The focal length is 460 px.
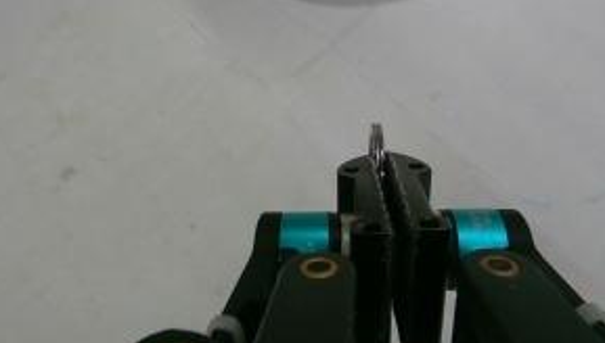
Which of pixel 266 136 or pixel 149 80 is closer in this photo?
pixel 266 136

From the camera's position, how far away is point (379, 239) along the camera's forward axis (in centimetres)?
7.9

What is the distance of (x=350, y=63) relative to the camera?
20.6 cm

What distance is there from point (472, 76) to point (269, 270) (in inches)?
5.45

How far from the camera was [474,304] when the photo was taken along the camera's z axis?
0.065 meters

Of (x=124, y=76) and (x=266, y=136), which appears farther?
(x=124, y=76)

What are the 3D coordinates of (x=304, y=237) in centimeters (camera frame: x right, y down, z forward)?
(0.1, 1.3, 9.0)

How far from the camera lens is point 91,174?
0.773ft

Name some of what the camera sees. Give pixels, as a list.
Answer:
- silvery ring (375,145)

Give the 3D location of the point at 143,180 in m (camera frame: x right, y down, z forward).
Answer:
(-0.076, 0.005, 0.223)

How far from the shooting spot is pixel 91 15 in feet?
0.913

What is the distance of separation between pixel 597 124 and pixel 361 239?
0.132 m

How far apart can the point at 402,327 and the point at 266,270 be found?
2.8 centimetres

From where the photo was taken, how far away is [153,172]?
222mm

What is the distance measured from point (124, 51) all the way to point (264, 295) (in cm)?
22.0

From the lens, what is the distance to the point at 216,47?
0.775 ft

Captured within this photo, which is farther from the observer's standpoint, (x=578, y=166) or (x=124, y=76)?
(x=124, y=76)

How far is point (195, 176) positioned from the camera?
8.41 inches
